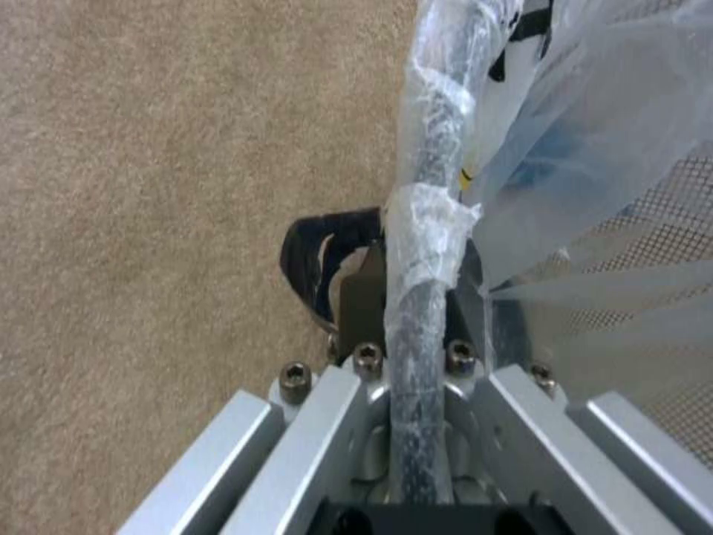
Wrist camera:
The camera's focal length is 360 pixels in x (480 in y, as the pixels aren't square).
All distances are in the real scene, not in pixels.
How far is point (328, 85) away from point (198, 155)? Answer in a sentence.
In the real scene, point (328, 85) and point (198, 155) are separated by 0.137 metres, point to point.
How far is point (186, 322) away from point (166, 461)? Answer in a sentence.
In the real scene, point (186, 322) and point (166, 461) are separated by 0.083 metres, point to point.
How far is point (85, 471) away from point (330, 65)? Answer in a sentence.
In the real scene, point (85, 471) and point (330, 65) are separated by 0.338 metres, point to point.
Does point (85, 471) appear closer to the camera than point (328, 85) in this picture? Return a boolean.
true
